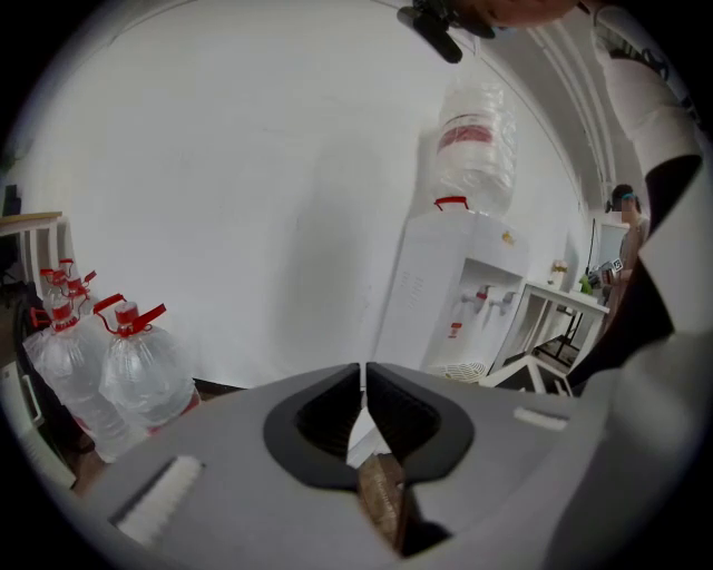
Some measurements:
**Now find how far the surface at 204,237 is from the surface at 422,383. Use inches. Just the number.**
23.7

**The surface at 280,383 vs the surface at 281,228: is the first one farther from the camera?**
nope

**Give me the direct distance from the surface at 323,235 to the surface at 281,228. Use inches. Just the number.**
4.8

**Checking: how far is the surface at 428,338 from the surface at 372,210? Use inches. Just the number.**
15.4

